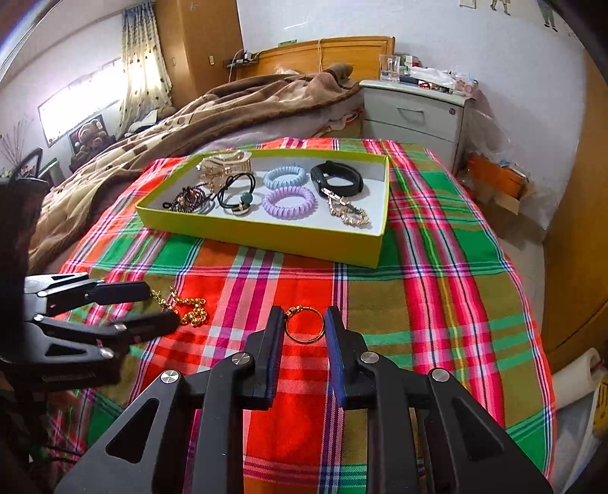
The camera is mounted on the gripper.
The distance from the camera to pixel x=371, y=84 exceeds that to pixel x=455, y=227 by 49.4 centimeters.
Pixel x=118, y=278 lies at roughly 19.3 centimeters from the camera.
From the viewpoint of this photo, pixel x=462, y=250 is 17.7 centimeters away.
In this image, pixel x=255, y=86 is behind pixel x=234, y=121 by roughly 57.9 centimeters.
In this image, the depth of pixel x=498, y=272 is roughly 15.3 centimeters.
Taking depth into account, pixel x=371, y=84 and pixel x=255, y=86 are 83.4 centimeters apart.
